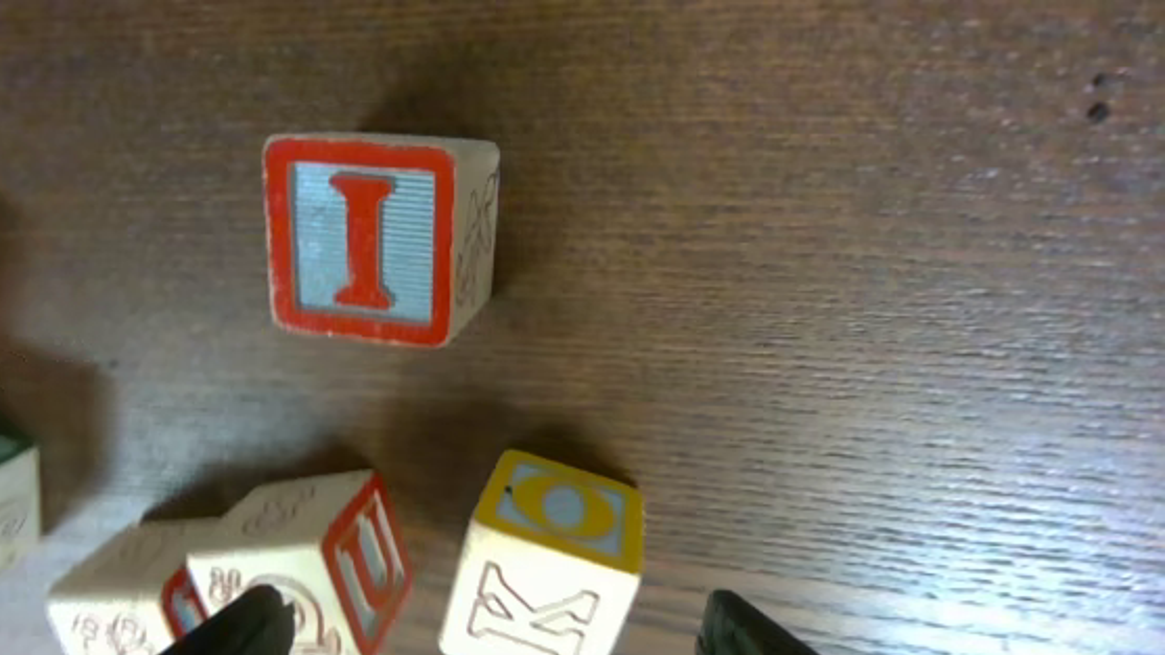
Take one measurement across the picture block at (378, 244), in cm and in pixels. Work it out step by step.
True size ~ 3.1 cm
Edge pixels: (373, 339), (384, 134)
Apparent size = sqrt((384 - 373)**2 + (339 - 134)**2) = 205 px
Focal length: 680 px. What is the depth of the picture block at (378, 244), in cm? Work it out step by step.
Distance = focal length * true size / apparent size = 680 * 3.1 / 205 = 10.3 cm
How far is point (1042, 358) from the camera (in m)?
0.114
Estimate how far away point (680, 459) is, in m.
0.134
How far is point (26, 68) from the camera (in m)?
0.138
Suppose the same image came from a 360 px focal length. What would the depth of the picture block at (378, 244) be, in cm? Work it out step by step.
Distance = focal length * true size / apparent size = 360 * 3.1 / 205 = 5.4 cm
